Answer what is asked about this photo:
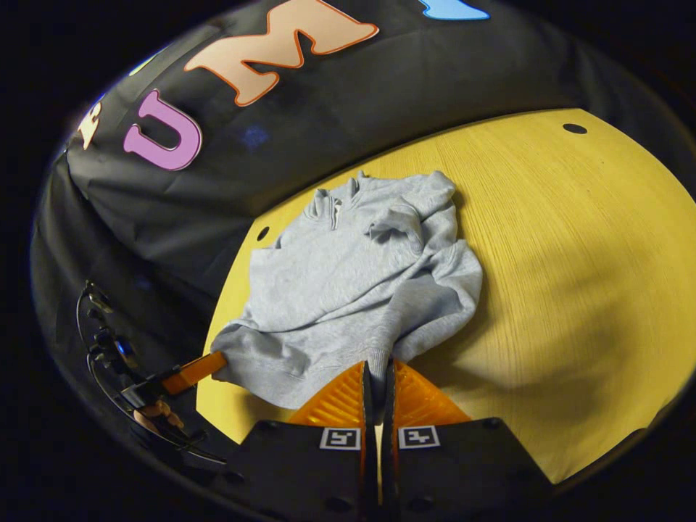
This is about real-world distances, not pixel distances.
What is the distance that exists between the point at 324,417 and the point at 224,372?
0.884ft

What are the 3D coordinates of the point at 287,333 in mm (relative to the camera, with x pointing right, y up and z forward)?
(-92, -120, 321)

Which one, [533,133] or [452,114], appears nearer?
[533,133]

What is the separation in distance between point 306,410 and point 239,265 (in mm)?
636

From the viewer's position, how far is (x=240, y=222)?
0.701m

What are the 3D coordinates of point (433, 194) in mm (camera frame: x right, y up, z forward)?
(110, 99, 278)

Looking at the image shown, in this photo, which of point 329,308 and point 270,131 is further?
point 270,131

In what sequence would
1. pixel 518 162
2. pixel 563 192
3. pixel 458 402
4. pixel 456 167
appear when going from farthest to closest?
pixel 456 167
pixel 518 162
pixel 563 192
pixel 458 402

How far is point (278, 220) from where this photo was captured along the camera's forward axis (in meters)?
0.650

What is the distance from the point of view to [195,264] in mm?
748

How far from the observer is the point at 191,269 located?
0.756 metres

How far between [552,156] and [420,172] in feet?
0.853

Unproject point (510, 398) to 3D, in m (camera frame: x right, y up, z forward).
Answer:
(0.144, -0.145, 0.138)

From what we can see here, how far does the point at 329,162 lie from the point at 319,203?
150 millimetres

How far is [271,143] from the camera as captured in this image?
489mm

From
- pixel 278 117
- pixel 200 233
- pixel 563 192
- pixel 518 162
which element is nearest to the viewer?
pixel 563 192

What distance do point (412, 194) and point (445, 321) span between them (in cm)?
22.7

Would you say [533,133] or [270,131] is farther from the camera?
[270,131]

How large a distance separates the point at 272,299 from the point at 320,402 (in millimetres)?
304

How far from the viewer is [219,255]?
0.766 meters

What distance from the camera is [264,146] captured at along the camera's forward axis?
494 mm

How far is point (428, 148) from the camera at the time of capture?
443 millimetres

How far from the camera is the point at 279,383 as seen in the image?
0.844 ft
